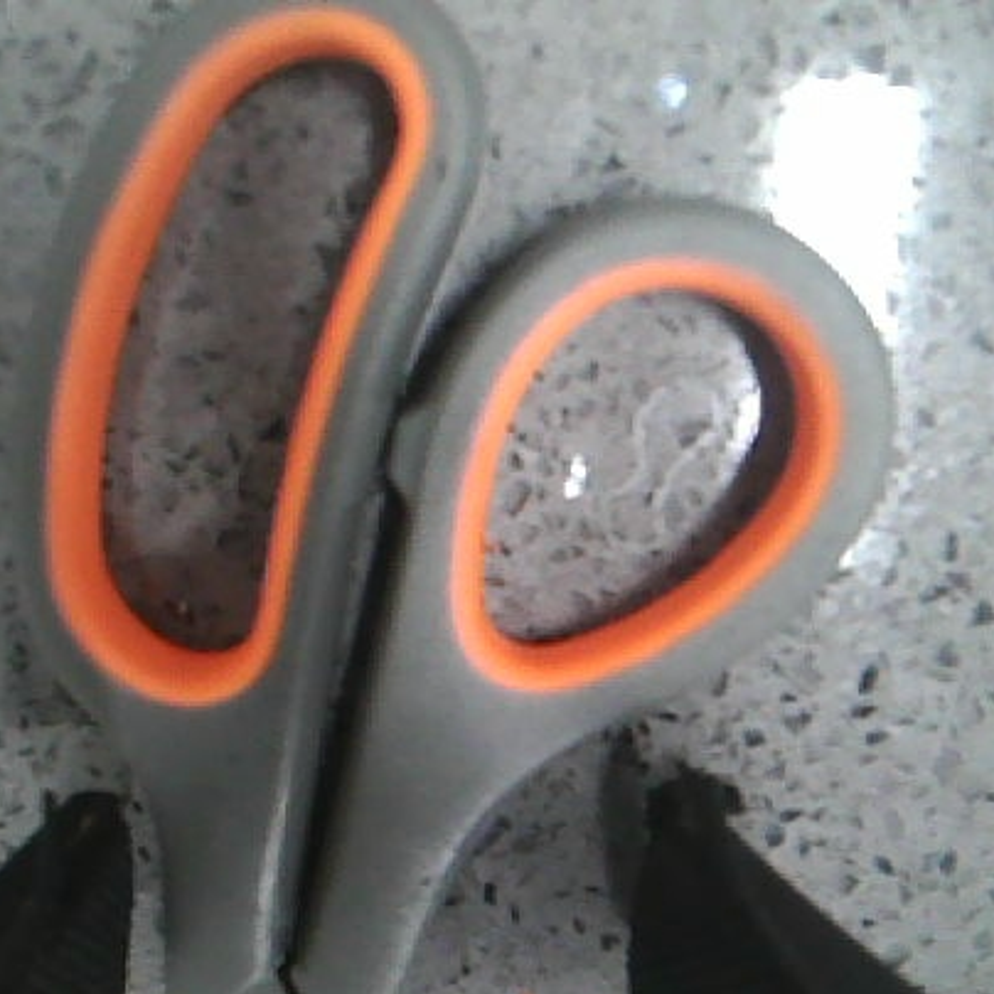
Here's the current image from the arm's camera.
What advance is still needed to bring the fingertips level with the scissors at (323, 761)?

0.012m

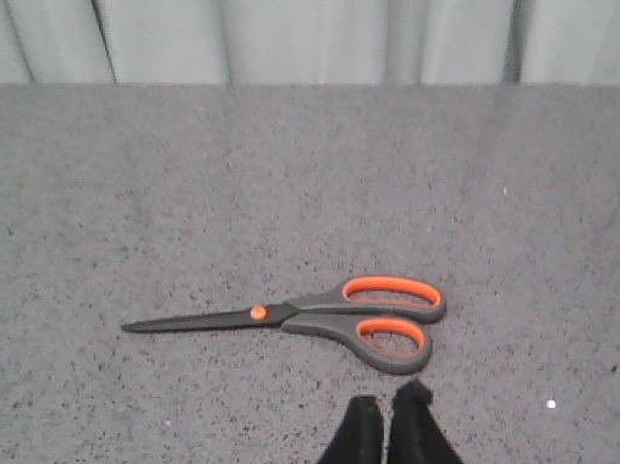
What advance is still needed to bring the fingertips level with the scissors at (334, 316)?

0.249m

